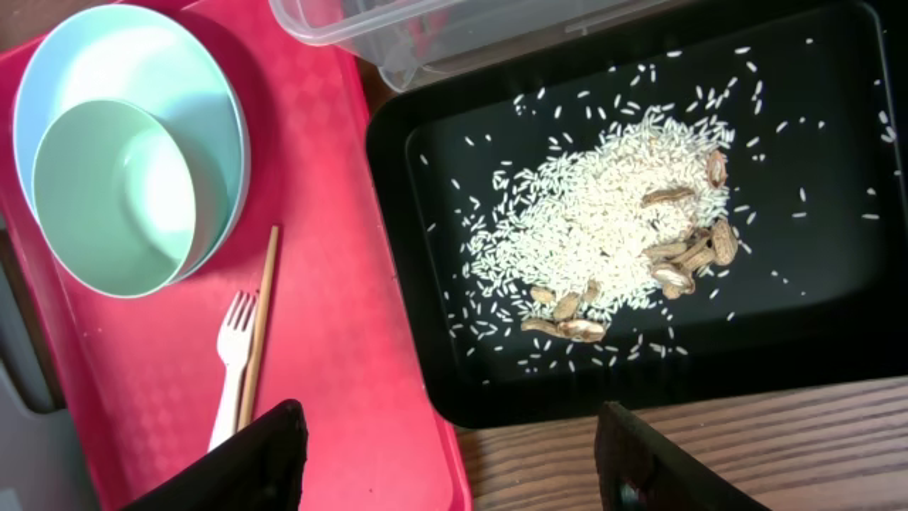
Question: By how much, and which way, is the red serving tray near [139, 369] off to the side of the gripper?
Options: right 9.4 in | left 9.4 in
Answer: left 9.4 in

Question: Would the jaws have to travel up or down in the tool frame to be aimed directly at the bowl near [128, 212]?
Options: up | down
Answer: down

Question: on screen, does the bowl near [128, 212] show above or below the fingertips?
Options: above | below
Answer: above

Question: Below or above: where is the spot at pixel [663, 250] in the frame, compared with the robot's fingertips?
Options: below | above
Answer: above

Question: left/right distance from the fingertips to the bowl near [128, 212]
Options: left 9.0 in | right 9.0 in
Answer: left 9.0 in

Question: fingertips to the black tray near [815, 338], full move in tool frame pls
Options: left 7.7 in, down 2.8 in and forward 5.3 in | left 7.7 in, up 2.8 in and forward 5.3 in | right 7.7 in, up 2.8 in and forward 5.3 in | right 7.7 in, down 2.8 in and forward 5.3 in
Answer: right 7.7 in, down 2.8 in and forward 5.3 in

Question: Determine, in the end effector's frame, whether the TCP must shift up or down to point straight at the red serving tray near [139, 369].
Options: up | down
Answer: down

